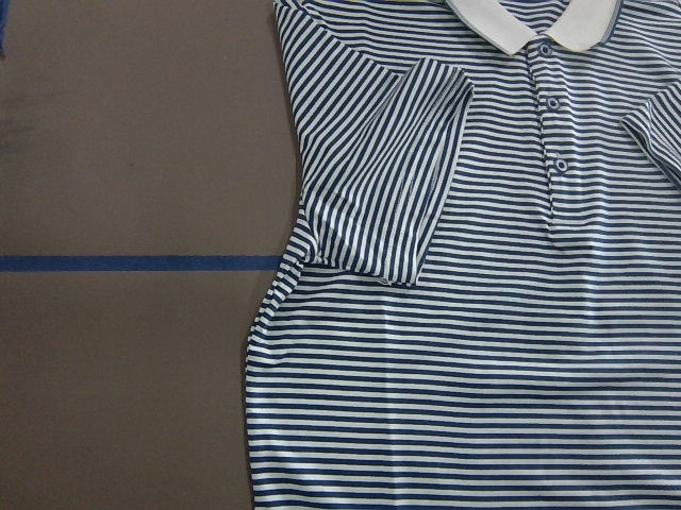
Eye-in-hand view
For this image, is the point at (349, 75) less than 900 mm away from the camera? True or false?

True.

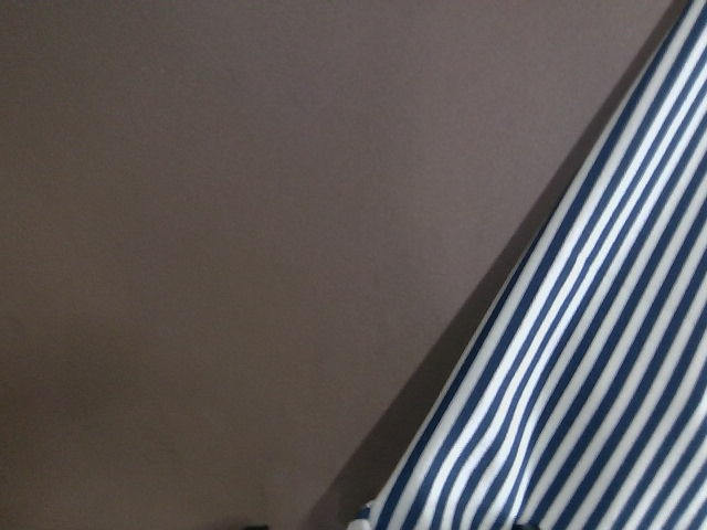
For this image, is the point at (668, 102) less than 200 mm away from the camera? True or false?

True.

